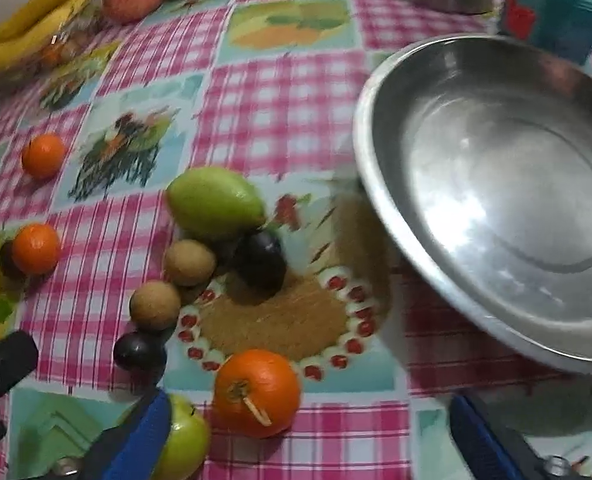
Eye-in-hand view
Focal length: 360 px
Question: At what distance from the camera does the green mango at (214, 201) appear in centimeters?
Answer: 16.5

Question: Along the viewing direction, how far away is the green apple at (184, 444) in centimeters?
Answer: 11.8

Question: Which one is farther, camera-wise: the empty steel plate at (532, 195) or the dark plum at (139, 350)?
Answer: empty steel plate

Question: Please report the distance between the lens and point (72, 117). Give it in centimeters.
Answer: 28.4

Question: Give me the range from the camera to point (485, 325). Give it in centimeters.
Answer: 12.0

Question: Give the depth of point (452, 341) relative to the camera. Give it in centimeters.
Answer: 14.9

